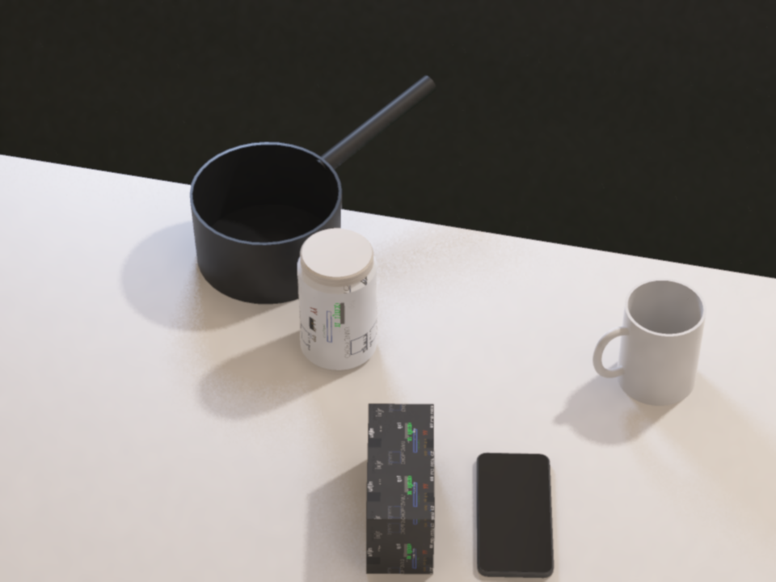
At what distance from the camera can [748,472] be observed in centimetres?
221.3

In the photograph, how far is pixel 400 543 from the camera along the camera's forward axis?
6.832ft

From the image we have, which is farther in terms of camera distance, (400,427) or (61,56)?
(61,56)

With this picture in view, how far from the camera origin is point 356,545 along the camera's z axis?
214.3 centimetres

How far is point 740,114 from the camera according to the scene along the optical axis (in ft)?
8.69

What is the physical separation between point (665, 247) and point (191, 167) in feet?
2.16

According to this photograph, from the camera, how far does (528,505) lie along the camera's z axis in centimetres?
217.0

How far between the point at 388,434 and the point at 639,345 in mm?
292

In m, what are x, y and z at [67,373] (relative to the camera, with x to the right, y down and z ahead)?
(-0.348, 0.089, 2.309)

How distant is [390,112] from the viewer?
2.45 meters

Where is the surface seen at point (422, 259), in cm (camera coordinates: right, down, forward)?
(3.9, -3.6, 243.6)

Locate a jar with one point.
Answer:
[337,299]

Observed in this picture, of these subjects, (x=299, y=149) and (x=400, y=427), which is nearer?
(x=400, y=427)

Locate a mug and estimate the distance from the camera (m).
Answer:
[655, 355], 2.225 m

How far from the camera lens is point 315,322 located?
2.26 m

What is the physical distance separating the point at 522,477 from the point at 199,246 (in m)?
0.47

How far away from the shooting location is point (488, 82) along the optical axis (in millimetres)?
2705

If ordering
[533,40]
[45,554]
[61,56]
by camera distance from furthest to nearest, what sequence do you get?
[61,56]
[533,40]
[45,554]

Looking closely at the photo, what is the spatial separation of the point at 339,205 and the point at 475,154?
1.546 ft
